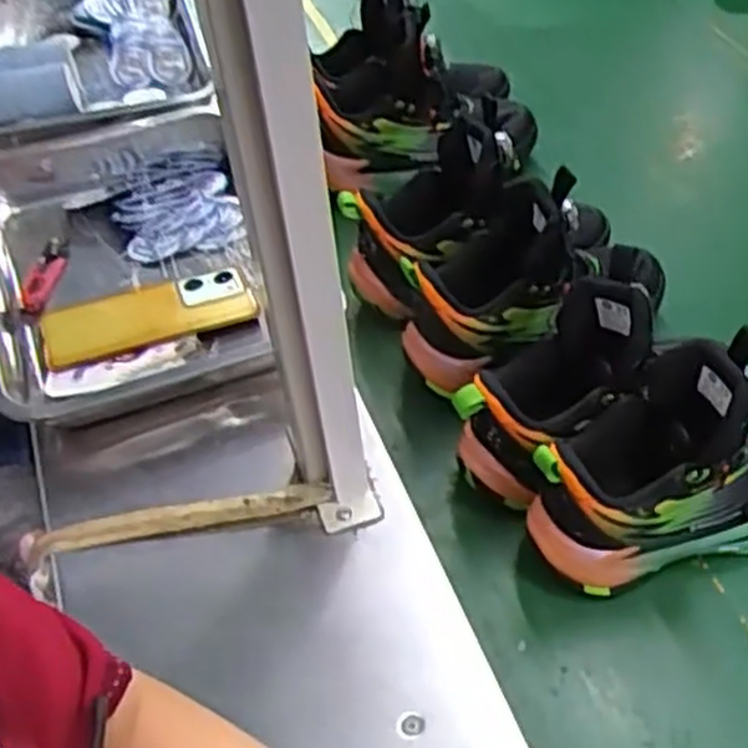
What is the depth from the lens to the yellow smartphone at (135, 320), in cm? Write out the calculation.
Opposite edges: (41, 345), (251, 289)
Real size across the line of sight: about 17.8 cm
Size in the image = sqrt((251 - 41)^2 + (345 - 289)^2) = 217 px
Focal length: about 890 px
Distance from the camera = focal length * real size / size in the image = 890 * 17.8 / 217 = 73.0 cm
